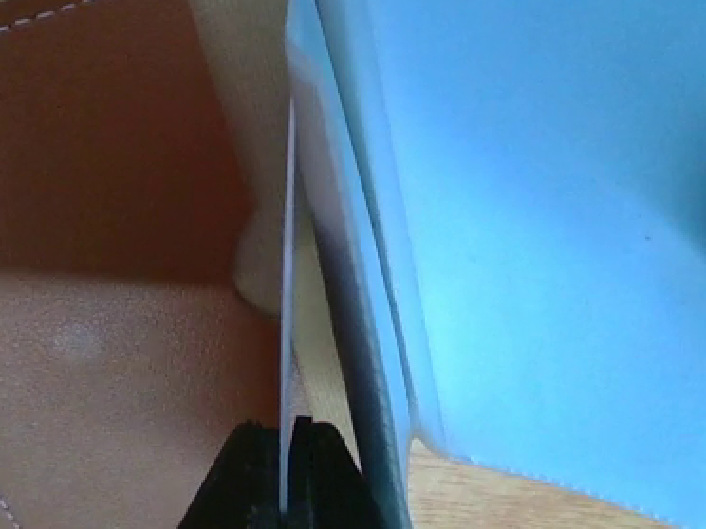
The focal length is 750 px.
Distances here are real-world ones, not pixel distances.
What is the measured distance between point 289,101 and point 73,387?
0.061m

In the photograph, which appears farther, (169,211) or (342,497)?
(169,211)

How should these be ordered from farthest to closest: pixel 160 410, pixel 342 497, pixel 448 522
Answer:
pixel 448 522 > pixel 160 410 > pixel 342 497

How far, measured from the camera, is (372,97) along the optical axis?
0.098m

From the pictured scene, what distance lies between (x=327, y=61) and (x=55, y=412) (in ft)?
0.249

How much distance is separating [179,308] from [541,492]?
0.100 metres

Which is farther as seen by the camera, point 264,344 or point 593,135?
point 264,344

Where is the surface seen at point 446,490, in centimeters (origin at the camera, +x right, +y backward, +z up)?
(2.0, -17.0, -4.9)

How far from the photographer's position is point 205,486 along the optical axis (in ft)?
0.249

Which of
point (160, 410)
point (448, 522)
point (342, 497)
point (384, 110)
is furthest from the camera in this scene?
point (448, 522)

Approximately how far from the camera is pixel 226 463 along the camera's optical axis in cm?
8.1

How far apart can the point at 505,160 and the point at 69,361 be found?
7.8 cm

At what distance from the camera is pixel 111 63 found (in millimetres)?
105

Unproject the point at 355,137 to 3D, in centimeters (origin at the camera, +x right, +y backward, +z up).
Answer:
(0.0, -10.4, 1.8)

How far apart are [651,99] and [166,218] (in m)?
0.072

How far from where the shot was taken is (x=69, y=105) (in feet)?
0.345

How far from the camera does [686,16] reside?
0.252ft

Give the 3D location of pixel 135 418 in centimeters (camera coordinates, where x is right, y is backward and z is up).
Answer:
(-3.8, -13.1, -2.7)

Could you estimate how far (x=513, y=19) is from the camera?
0.279 ft

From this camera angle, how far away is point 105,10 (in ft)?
0.333

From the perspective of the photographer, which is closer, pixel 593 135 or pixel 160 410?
pixel 593 135

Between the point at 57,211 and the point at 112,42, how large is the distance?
1.09 inches

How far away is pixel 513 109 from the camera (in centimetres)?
9.1
